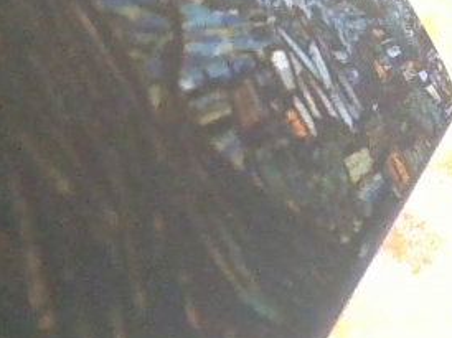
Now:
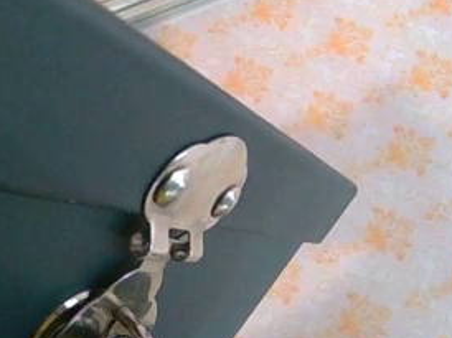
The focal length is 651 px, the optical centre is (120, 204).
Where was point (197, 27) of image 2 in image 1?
out of view
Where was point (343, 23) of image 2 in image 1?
out of view
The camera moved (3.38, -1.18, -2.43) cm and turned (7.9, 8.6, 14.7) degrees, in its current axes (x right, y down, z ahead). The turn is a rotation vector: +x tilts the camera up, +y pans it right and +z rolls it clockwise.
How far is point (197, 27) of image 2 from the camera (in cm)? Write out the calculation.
In image 1: out of view, so can't triangulate
Depth by eye ≈ 74.6 cm
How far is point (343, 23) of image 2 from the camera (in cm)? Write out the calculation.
In image 1: out of view, so can't triangulate
Depth by eye ≈ 72.4 cm
